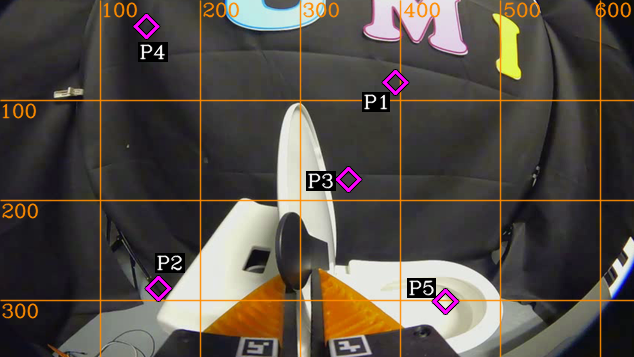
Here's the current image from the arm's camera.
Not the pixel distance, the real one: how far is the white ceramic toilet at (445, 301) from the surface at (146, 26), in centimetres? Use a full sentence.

The segment joining the white ceramic toilet at (445, 301) and the surface at (146, 26) has a length of 127 centimetres.

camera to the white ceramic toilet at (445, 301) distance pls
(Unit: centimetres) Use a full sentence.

The depth at the white ceramic toilet at (445, 301) is 53 centimetres.

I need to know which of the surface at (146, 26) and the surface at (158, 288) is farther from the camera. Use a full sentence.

Checking the surface at (146, 26) against the surface at (158, 288), the farther from the camera turns out to be the surface at (158, 288).

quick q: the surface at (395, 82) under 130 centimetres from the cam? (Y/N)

Y

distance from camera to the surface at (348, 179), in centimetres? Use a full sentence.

The distance from the camera to the surface at (348, 179) is 73 centimetres.

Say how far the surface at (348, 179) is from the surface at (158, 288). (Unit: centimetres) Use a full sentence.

The estimated distance from the surface at (158, 288) to the surface at (348, 179) is 119 centimetres.

